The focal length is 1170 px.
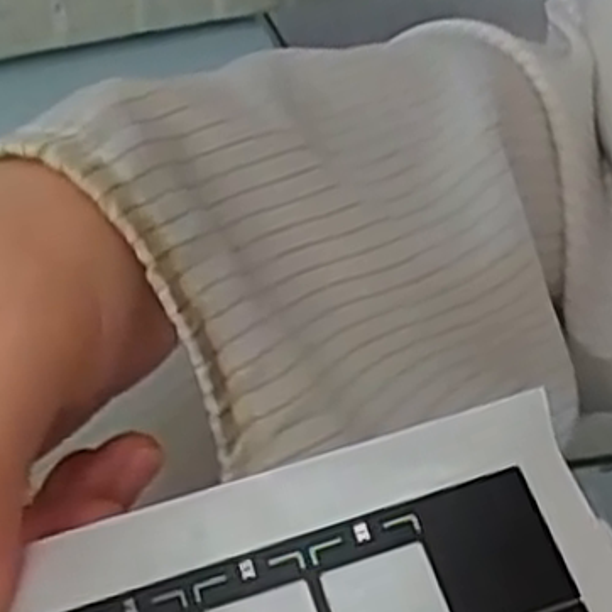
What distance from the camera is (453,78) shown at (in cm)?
33.2

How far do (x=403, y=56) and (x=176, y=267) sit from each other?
0.153 meters

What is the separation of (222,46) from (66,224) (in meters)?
0.311

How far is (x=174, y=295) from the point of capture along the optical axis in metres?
0.213

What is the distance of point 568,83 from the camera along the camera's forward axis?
357 mm

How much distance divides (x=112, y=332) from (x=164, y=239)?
2.2cm

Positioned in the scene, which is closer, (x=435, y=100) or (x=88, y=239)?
(x=88, y=239)

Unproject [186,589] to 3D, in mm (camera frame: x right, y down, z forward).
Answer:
(-19, 45, 189)

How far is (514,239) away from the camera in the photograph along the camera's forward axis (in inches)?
11.75

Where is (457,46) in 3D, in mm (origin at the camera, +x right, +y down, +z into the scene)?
(46, -79, 356)

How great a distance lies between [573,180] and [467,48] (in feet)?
0.167

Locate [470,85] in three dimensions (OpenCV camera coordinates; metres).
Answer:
(0.046, -0.062, 0.330)

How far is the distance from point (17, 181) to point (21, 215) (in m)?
0.011

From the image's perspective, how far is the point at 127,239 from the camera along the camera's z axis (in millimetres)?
212

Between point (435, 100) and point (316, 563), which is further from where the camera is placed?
point (435, 100)

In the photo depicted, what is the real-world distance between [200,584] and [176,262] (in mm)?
60

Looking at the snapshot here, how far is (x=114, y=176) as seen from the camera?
0.218 m

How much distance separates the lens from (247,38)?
51.2 centimetres

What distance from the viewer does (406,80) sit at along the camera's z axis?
1.068ft

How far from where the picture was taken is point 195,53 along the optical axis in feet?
1.650
